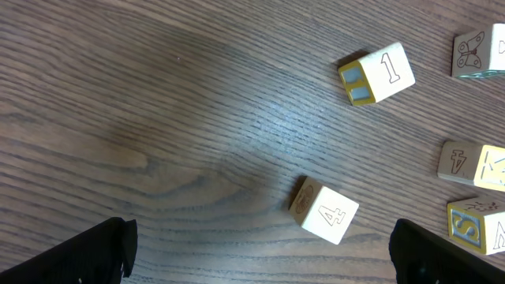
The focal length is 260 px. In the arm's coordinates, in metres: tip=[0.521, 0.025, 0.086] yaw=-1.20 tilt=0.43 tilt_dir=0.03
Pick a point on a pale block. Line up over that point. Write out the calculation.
Pale block: at (323, 210)
Where the gripper would land: (233, 184)
Gap right in the picture ≈ 0.055 m
Gap up in the picture ≈ -0.012 m
Picture right, in the arm's axes = (cos(yaw), sin(yaw)) = (cos(-1.20), sin(-1.20)) = (0.362, -0.932)
Picture up, in the arm's axes = (-sin(yaw), cos(yaw)) = (0.932, 0.362)
Move = gap right * picture right + gap up * picture up = 0.055 * (0.362, -0.932) + (-0.012) * (0.932, 0.362) = (0.009, -0.056) m
New position = tip + move = (0.521, 0.025) + (0.009, -0.056) = (0.530, -0.031) m
Distance to move = sqrt(0.009^2 + (-0.056)^2) = 0.057 m
Lined up already (within 0.02 m)? 0.057 >= 0.02, so no
